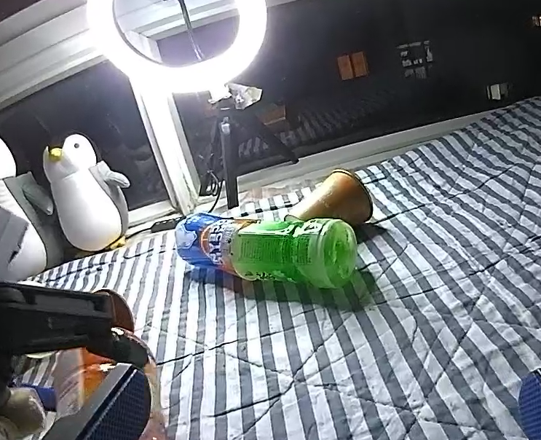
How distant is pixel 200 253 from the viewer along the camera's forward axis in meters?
0.522

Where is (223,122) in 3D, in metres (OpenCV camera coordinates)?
(-0.078, -0.158, 0.722)

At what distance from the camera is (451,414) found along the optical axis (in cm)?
25.7

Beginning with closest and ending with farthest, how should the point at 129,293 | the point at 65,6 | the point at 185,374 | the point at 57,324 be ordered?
the point at 57,324 → the point at 185,374 → the point at 129,293 → the point at 65,6

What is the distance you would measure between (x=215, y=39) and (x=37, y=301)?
611 mm

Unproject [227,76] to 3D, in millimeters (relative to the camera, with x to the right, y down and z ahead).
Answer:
(-69, -218, 659)

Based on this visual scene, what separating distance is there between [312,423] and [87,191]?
59.1 centimetres

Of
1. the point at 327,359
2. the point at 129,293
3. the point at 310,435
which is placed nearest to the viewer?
the point at 310,435

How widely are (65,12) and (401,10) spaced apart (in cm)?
61.8

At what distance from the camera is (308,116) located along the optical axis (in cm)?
84.1

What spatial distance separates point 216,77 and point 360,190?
0.303 m

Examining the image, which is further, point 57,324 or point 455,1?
point 455,1

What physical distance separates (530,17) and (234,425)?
950mm

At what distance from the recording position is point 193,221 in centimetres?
55.0

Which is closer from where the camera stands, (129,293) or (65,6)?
(129,293)

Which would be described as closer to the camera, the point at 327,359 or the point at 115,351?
the point at 115,351

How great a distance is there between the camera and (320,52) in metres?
0.795

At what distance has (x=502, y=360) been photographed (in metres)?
0.282

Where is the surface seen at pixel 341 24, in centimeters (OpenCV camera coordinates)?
(12.2, -36.6, 77.6)

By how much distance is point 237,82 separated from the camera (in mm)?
801

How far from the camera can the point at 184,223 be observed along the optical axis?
55.6 centimetres

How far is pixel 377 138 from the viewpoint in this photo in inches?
33.36

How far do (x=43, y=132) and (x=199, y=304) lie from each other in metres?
0.552
